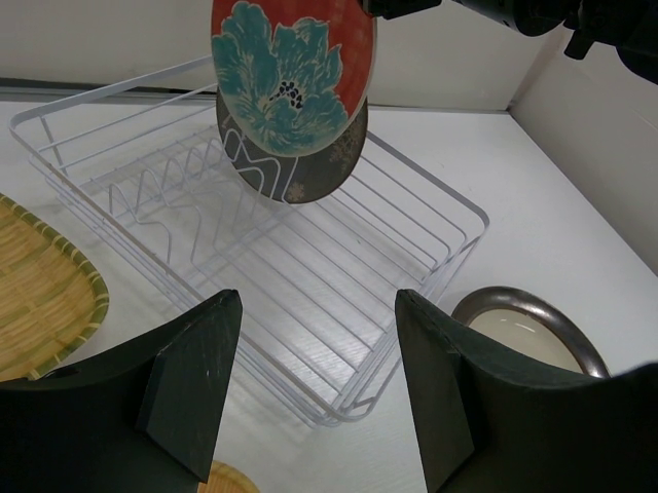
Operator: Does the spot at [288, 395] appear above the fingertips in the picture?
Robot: no
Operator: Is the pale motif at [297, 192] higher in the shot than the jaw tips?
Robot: yes
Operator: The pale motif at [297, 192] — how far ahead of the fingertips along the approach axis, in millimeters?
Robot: 288 millimeters
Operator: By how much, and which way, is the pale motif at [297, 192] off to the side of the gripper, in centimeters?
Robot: 3.5 centimeters left
